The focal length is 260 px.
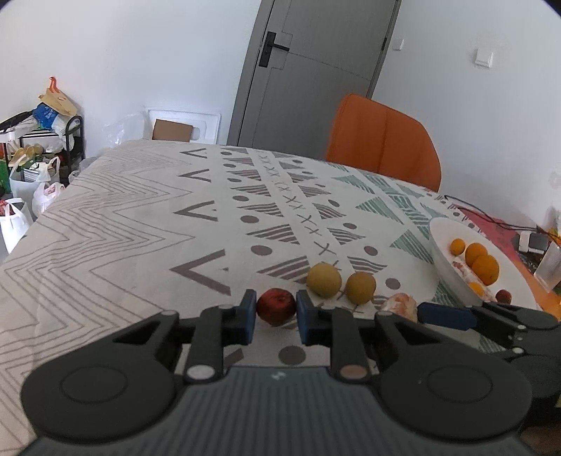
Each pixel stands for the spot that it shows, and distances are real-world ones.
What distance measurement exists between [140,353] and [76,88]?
1850mm

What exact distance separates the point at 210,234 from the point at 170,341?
15.1 centimetres

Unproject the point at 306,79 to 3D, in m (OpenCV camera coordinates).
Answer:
(0.180, -0.967, 1.424)

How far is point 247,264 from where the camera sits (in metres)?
0.204

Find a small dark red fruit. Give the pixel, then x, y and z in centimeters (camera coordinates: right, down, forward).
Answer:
(276, 304), at (-0.1, 3.7, 13.3)

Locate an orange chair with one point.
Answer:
[384,140]

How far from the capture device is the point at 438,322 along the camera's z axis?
184 millimetres

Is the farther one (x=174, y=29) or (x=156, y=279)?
(x=174, y=29)

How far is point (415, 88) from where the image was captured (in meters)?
1.161

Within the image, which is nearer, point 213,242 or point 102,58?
point 213,242

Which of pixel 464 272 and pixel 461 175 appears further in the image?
pixel 461 175

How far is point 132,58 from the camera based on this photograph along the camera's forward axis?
109.6cm

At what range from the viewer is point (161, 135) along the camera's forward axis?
1388mm

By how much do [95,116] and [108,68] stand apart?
1.061ft

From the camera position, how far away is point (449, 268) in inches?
8.79

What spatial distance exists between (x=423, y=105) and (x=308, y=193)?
1252 mm

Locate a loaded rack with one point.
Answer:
[51, 124]

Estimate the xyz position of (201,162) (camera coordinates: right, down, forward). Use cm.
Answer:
(-10.7, -10.0, 34.7)

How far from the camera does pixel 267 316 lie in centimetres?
13.4

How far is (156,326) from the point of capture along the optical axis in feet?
0.280
